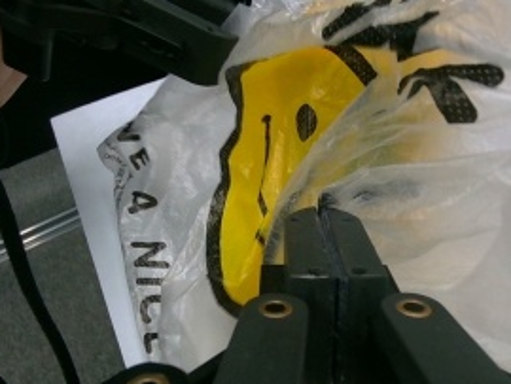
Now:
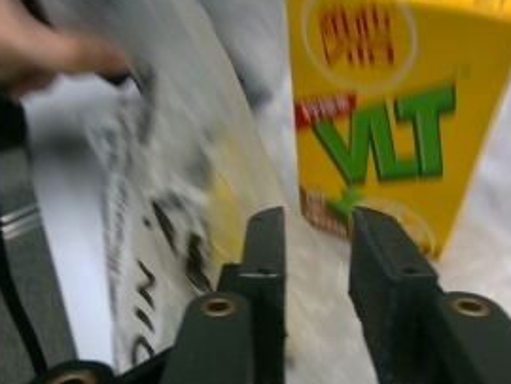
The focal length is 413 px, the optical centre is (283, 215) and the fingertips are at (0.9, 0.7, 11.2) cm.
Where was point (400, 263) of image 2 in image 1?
[351, 264]
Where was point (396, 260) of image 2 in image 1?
[348, 260]
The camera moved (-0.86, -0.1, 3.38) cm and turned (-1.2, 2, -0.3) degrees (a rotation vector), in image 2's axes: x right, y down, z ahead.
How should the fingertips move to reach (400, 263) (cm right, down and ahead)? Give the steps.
Same point in image 1: (351, 264)
Lens distortion: small
With the camera's turn undone = (351, 264) rotated by (1.2, -2, 0.3) degrees = (336, 255)
Shift in x = 336 - 400 = -64 px
Pixels from centre = 336 - 283 = 53 px
Depth = (focal length × move right - pixels from centre × move ahead) / shift = (413 × (-0.86) - 53 × 3.38) / (-64) = (-355.18 - 179.14) / (-64) = -534.32 / (-64) = 8.3 cm
Right of the camera = (x - centre x) × depth / focal length = (400 - 283) × 8.3 / 413 = 2.4 cm
Down from the camera = (y - centre y) × depth / focal length = (263 - 215) × 8.3 / 413 = 1.0 cm
From the fingertips = (right, down, depth) - fingertips = (2.4, 1.0, 8.3) - (0.9, 0.7, 11.2) = (1.5, 0.3, -2.9) cm
Is that point where the fingertips would close? maybe
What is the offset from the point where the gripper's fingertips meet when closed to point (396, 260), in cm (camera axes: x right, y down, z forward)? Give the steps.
Same point in image 1: (348, 260)
Lens distortion: small
With the camera's turn undone = (348, 260) rotated by (1.2, -2, 0.3) degrees = (333, 251)
Shift in x = 333 - 396 = -63 px
Pixels from centre = 333 - 283 = 50 px
Depth = (focal length × move right - pixels from centre × move ahead) / shift = (413 × (-0.86) - 50 × 3.38) / (-63) = (-355.18 - 169) / (-63) = -524.18 / (-63) = 8.3 cm
Right of the camera = (x - centre x) × depth / focal length = (396 - 283) × 8.3 / 413 = 2.3 cm
Down from the camera = (y - centre y) × depth / focal length = (260 - 215) × 8.3 / 413 = 0.9 cm
From the fingertips = (right, down, depth) - fingertips = (2.3, 0.9, 8.3) - (0.9, 0.7, 11.2) = (1.4, 0.2, -2.9) cm
Is that point where the fingertips would close? maybe
